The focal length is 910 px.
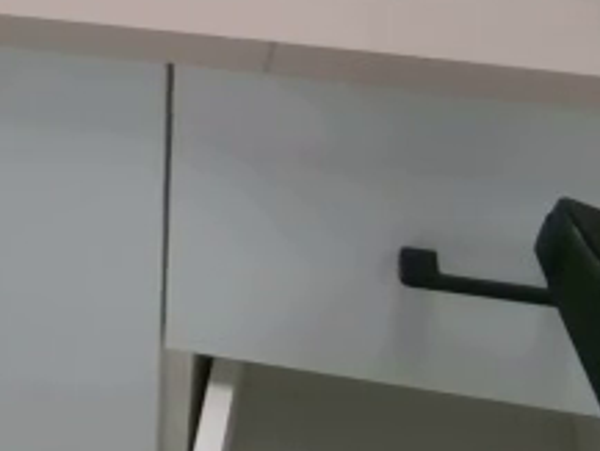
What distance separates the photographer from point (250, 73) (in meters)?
0.467

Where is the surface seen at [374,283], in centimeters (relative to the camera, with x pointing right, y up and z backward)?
(4.1, -3.5, -54.9)

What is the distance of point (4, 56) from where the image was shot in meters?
0.468

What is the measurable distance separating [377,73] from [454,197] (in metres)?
0.096

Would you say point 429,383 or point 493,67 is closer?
point 493,67

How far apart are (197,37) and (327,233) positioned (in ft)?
0.471

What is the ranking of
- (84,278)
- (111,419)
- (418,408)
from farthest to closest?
(418,408) > (111,419) > (84,278)

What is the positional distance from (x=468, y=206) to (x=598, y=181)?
0.209 ft

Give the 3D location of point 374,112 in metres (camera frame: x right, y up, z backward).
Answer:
(0.035, 0.057, -0.479)

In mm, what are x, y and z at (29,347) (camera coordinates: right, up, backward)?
(-188, -84, -602)

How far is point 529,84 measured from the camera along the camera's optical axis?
44.6 centimetres

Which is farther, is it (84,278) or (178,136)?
(84,278)

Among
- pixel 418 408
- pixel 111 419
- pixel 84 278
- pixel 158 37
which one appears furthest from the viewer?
pixel 418 408

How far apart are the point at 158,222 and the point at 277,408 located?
0.305m

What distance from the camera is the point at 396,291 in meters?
0.550

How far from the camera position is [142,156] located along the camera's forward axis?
0.502 metres

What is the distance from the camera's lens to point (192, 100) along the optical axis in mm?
480

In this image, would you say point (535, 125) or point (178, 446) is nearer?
point (535, 125)

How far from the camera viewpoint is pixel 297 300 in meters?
0.560

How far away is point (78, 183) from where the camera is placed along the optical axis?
0.517m

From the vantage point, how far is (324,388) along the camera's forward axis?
806mm

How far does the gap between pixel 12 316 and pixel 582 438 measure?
0.481 meters

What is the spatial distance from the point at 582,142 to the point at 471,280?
0.299ft
